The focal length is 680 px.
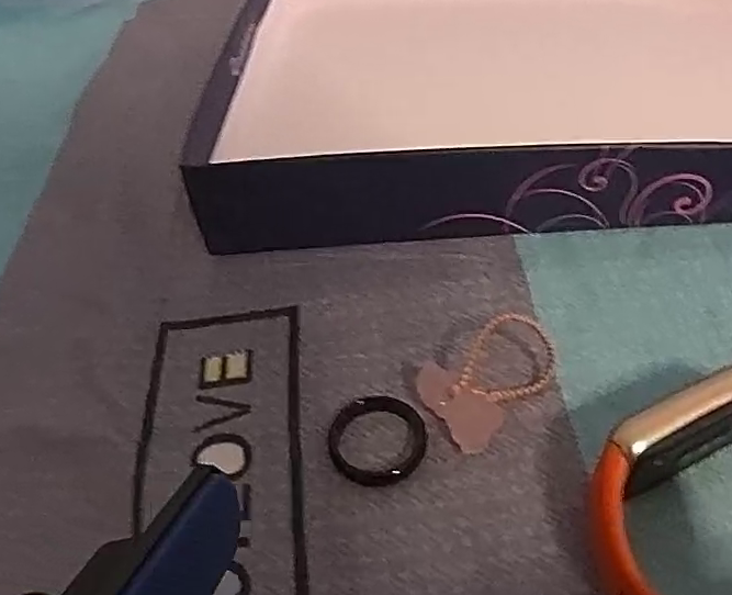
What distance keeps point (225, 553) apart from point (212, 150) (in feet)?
0.423

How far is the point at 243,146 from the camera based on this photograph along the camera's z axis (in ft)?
0.765

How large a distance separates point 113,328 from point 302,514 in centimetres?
8.0

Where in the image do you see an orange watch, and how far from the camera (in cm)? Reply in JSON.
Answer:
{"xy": [721, 514], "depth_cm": 12.5}

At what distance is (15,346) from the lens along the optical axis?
7.16 inches

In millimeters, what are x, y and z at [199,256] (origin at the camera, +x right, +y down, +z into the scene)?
(-51, -12, 199)

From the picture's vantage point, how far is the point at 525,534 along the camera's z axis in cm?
13.1

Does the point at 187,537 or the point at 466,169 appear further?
the point at 466,169

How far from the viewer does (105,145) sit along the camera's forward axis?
24.8 centimetres

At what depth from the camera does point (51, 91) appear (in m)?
0.293

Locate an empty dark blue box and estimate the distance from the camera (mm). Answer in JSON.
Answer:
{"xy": [599, 208], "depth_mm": 182}

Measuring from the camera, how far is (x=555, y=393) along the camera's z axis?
0.503 ft

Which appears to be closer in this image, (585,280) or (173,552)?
(173,552)

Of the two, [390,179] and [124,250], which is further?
[124,250]

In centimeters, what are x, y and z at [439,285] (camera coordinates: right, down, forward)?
(2.0, -0.3, 18.1)

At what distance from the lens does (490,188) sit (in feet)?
0.582

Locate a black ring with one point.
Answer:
[376,437]

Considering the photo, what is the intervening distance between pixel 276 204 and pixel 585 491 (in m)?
0.109

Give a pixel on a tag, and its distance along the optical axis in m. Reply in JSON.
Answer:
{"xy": [495, 378], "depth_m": 0.159}

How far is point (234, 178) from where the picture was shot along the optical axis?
17.6 centimetres

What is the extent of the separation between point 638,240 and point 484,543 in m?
0.103
